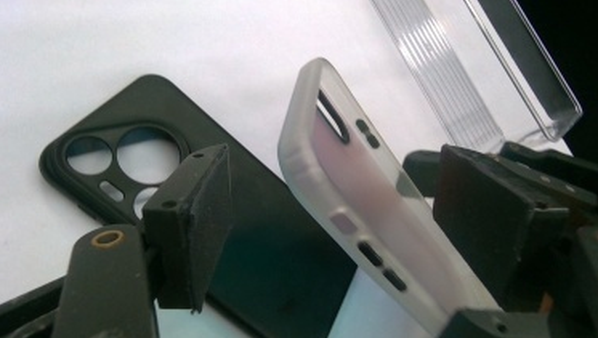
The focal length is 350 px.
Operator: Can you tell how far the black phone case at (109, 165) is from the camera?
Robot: about 15.8 cm
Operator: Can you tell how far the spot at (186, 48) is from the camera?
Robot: about 21.3 cm
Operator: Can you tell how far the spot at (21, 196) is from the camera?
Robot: about 14.7 cm
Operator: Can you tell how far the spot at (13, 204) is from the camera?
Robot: about 14.5 cm
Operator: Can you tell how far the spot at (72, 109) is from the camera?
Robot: about 16.8 cm
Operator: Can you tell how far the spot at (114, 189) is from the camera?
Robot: about 15.7 cm
